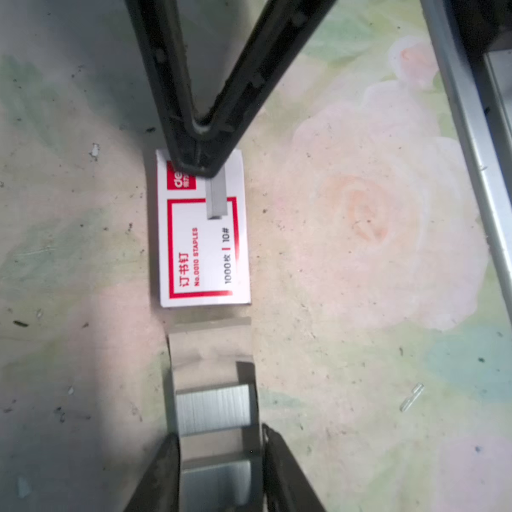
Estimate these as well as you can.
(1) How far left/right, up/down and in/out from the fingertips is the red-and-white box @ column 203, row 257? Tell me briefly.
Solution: Go 5 mm left, 51 mm up and 28 mm forward.
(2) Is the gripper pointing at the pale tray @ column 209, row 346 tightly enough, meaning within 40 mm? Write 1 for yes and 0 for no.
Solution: 1
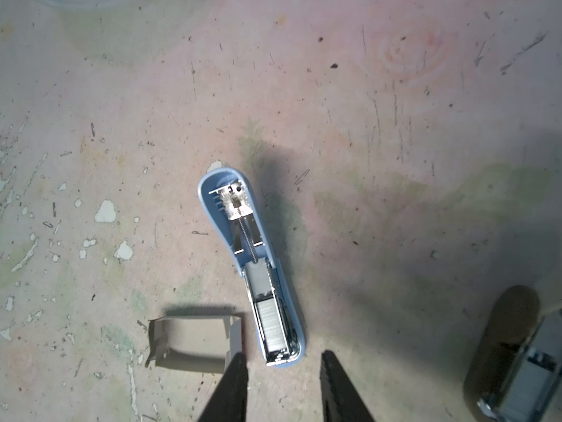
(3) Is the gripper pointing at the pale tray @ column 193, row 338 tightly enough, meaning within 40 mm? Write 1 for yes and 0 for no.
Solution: 0
